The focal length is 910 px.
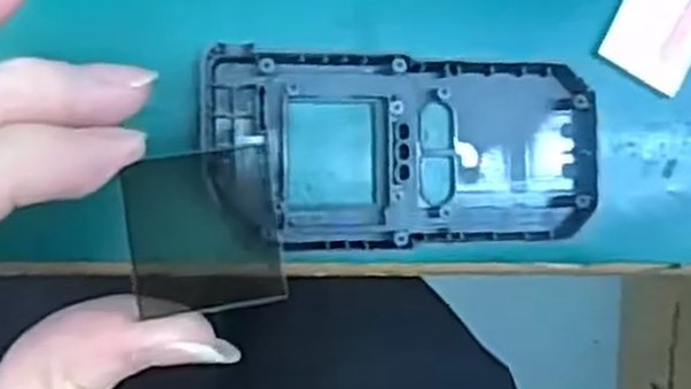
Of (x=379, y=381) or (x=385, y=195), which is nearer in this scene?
(x=385, y=195)

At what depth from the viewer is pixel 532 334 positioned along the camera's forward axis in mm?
1099

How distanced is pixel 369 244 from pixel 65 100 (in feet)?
0.39

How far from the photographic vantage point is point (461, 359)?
0.50 meters

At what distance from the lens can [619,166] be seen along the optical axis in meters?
0.29

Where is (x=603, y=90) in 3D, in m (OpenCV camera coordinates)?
(0.081, -0.033, 0.292)

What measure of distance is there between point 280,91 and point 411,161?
0.146ft

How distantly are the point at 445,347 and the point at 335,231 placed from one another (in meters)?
0.25

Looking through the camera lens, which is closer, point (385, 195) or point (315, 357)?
point (385, 195)

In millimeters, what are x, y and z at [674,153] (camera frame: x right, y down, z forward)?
(105, -13, 297)

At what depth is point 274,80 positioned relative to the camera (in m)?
0.27

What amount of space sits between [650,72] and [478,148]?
62 mm

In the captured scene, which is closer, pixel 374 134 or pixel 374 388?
pixel 374 134

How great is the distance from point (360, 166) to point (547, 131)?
61 millimetres

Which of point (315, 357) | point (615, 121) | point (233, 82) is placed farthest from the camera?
point (315, 357)

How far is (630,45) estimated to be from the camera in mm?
291

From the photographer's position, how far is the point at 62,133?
0.16 meters

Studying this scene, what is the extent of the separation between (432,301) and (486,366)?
4.5cm

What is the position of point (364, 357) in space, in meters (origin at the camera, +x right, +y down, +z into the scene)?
(0.010, 0.087, 0.495)

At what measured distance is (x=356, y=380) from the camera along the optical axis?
1.612ft

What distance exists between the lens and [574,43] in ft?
0.95

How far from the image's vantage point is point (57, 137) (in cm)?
16.1

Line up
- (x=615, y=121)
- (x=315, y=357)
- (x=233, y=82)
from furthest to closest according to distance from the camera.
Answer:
(x=315, y=357) > (x=615, y=121) > (x=233, y=82)
